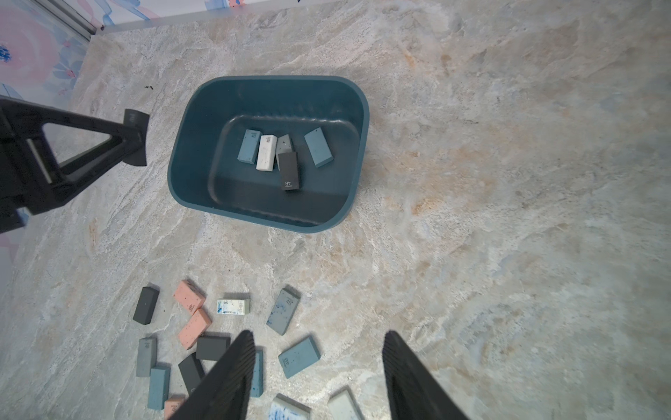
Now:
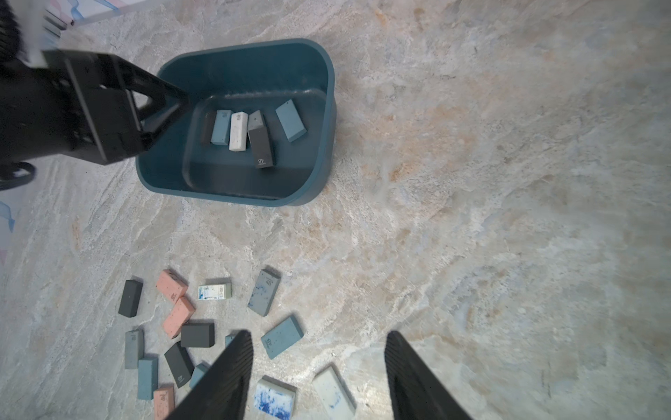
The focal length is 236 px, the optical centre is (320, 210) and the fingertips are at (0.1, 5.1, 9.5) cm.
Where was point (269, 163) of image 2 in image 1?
[295, 186]
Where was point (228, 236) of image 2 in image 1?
[249, 252]
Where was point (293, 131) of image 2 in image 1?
[320, 158]
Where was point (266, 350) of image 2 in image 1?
[283, 369]
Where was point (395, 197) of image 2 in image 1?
[417, 230]
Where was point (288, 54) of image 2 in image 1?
[322, 88]
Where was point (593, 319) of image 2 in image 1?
[602, 364]
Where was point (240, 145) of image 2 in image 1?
[268, 166]
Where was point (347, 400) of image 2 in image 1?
out of view
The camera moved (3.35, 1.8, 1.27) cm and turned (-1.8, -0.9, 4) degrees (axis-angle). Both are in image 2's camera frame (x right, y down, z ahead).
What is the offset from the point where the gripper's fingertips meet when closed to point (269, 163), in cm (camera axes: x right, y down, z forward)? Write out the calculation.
Match in image 1: (295, 186)
Lens distortion: small
Corrected for the turn = (295, 186) rotated by (1.8, 0.9, -4) degrees = (297, 180)
Shift in x = 297 − 269 = 28 px
Pixels from centre = 297 − 320 = -23 px
Depth = (focal length × move right − pixels from centre × move ahead) ÷ shift = (236 × 3.35 − (-23) × 1.27) ÷ 28 = (790.6 − (-29.21)) ÷ 28 = 819.81 ÷ 28 = 29.3 cm
Right of the camera ≈ -6.3 cm
Down from the camera ≈ -5.4 cm
From the fingertips = (right, down, depth) − fingertips = (-6.3, -5.4, 29.3) − (0.1, 5.1, 9.5) = (-6.4, -10.5, 19.8) cm
Would the fingertips close on that exact spot? no
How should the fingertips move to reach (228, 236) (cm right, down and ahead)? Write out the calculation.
Match in image 1: (249, 252)
Lens distortion: small
Corrected for the turn = (249, 252) rotated by (1.8, 0.9, -4) degrees = (256, 249)
Shift in x = 256 − 228 = 28 px
Pixels from centre = 256 − 320 = -64 px
Depth = (focal length × move right − pixels from centre × move ahead) ÷ shift = (236 × 3.35 − (-64) × 1.27) ÷ 28 = (790.6 − (-81.28)) ÷ 28 = 871.88 ÷ 28 = 31.1 cm
Right of the camera = (x − centre x) × depth ÷ focal length = (228 − 320) × 31.1 ÷ 236 = -12.1 cm
Down from the camera = (y − centre y) × depth ÷ focal length = (236 − 210) × 31.1 ÷ 236 = 3.4 cm
From the fingertips = (right, down, depth) − fingertips = (-12.1, 3.4, 31.1) − (0.1, 5.1, 9.5) = (-12.2, -1.7, 21.6) cm
Would the fingertips close on that exact spot? no
